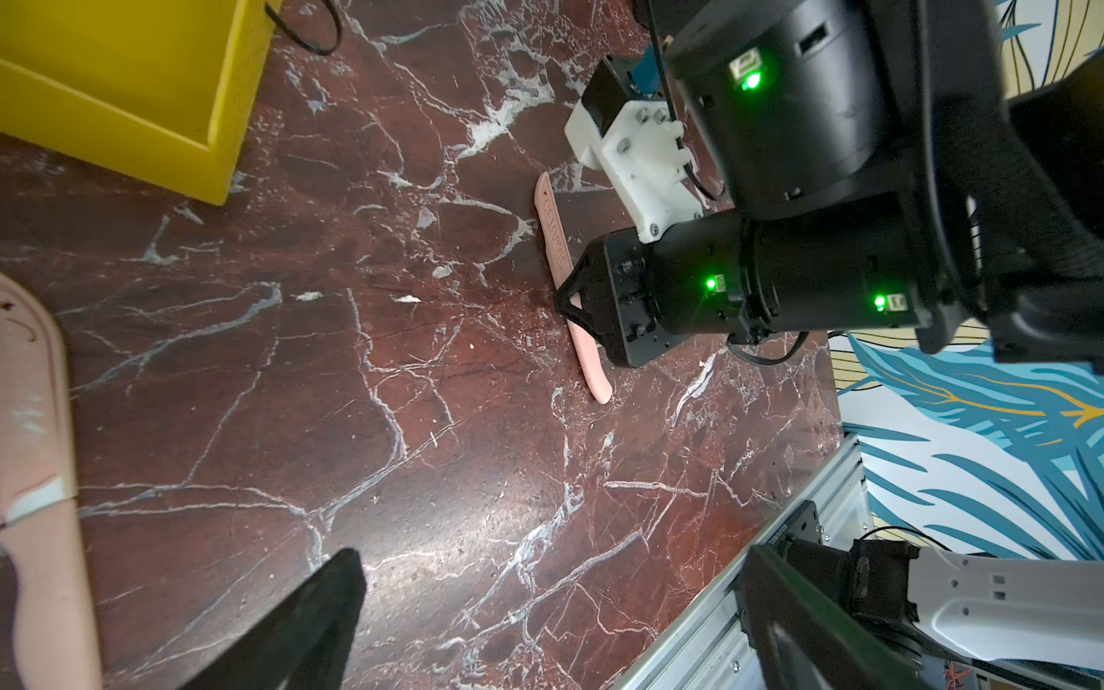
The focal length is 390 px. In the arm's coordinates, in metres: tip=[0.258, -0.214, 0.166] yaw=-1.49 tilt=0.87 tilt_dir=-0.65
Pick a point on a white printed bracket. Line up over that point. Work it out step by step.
White printed bracket: pixel (640, 150)
Spot straight below the gripper: (382, 473)
Offset right in the image ≈ 0.093 m
Offset up in the image ≈ 0.160 m
Image right, in the arm's axes = (cos(yaw), sin(yaw)) = (cos(-1.49), sin(-1.49)) = (0.081, -0.997)
Image up, in the arm's axes = (-sin(yaw), cos(yaw)) = (0.997, 0.081)
Move = offset right × image right + offset up × image up = 0.093 × (0.081, -0.997) + 0.160 × (0.997, 0.081) = (0.167, -0.080) m
Target = tip + move = (0.258, -0.214) + (0.167, -0.080) = (0.425, -0.294) m
Length of the move = √(0.167² + (-0.080)²) = 0.185 m
Already lined up (within 0.02 m)? 0.185 ≥ 0.02, so no
